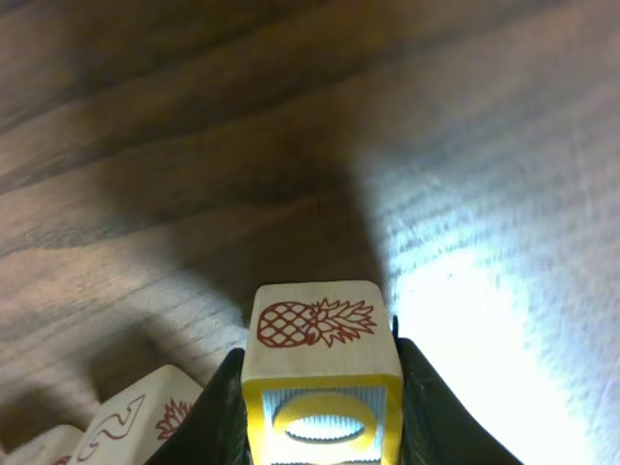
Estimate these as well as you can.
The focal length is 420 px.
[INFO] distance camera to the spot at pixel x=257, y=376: 76 millimeters
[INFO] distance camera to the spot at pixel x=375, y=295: 96 millimeters
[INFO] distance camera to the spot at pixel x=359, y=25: 76 millimeters
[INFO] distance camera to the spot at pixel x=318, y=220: 94 millimeters
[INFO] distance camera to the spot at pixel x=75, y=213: 94 millimeters
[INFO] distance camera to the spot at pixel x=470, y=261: 97 millimeters
